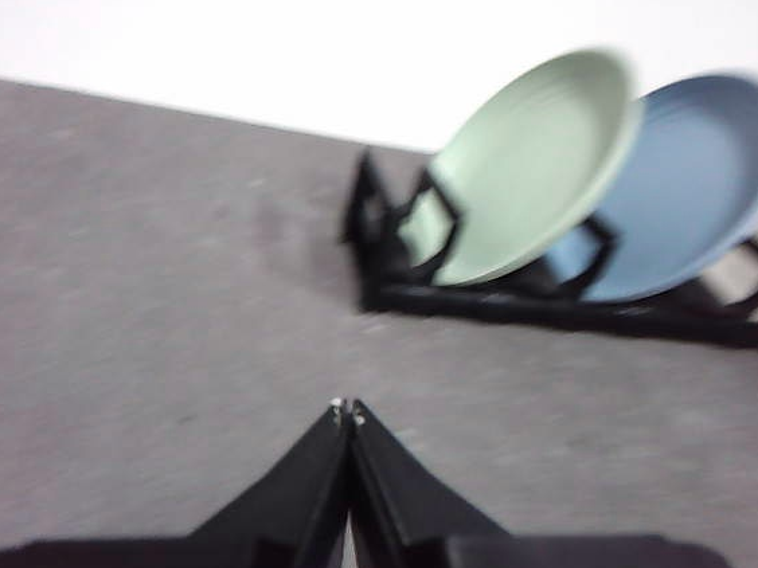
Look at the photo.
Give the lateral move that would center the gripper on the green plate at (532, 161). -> Right: 142 mm.
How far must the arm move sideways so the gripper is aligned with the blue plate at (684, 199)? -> Right: 252 mm.
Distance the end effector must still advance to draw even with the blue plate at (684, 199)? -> 340 mm.
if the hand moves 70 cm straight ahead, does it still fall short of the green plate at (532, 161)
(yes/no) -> No.
